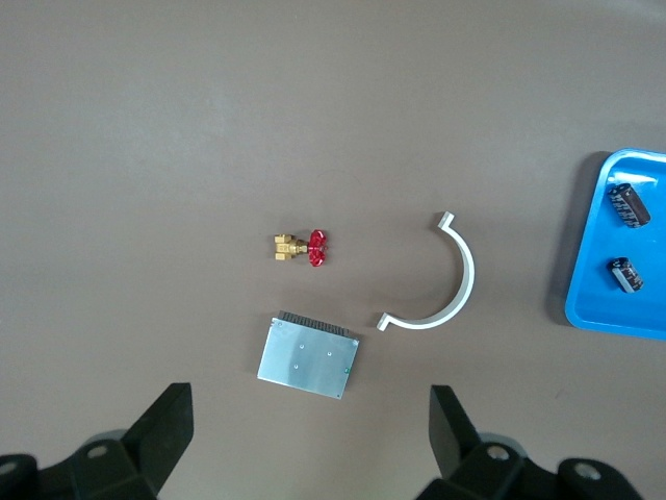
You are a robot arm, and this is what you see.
How far is the blue tray at column 624, row 245 from me, looking through this camera?
[a] 103.6 cm
[b] 20.3 cm
[c] 60.2 cm
[d] 35.0 cm
=> c
How far off is the spot at column 104, row 338 from whoever took this picture?
[a] 62.0 cm
[b] 260.9 cm
[c] 127.2 cm
=> a
The blue tray at column 624, row 245 from the spot at column 646, row 220, distance?
[a] 8.4 cm
[b] 5.0 cm
=> b
Could you check if the spot at column 421, row 369 is closer to the camera than 100 cm?
[a] No
[b] Yes
=> b
Give an estimate of the distance between the spot at column 531, row 439 and the spot at column 104, row 338.
[a] 134.7 cm
[b] 36.7 cm
[c] 19.2 cm
[d] 70.4 cm
=> d
